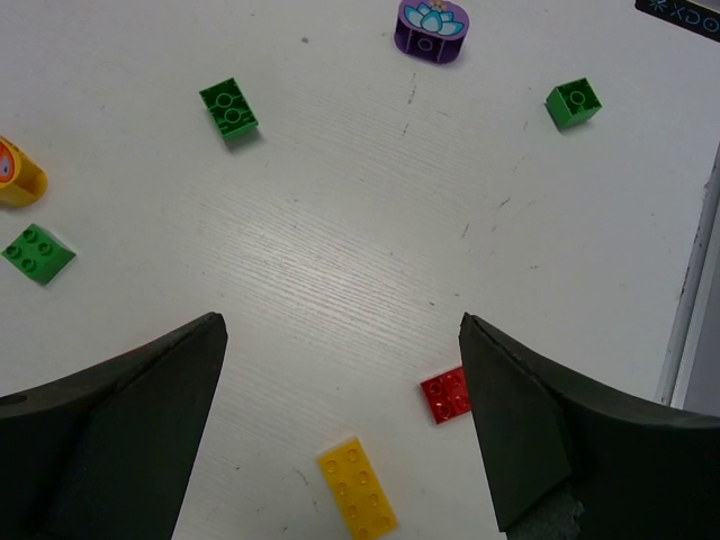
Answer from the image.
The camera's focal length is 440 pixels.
Input: If a zoomed-in crop is centered on the yellow lego located at <361, 500> and I want it on the small green square plastic brick located at <36, 253> instead, which way do I slide the crop, left or right?
Output: Left.
Input: After a horizontal flip of the picture, which one should I tell a viewer is the leftmost, the yellow lego located at <361, 500> or the small green square plastic brick located at <36, 253>?
Output: The yellow lego.
Input: After turning the picture upside down, would the small green square plastic brick located at <36, 253> end up nearer the top edge than the yellow lego located at <361, 500>?
Output: No.
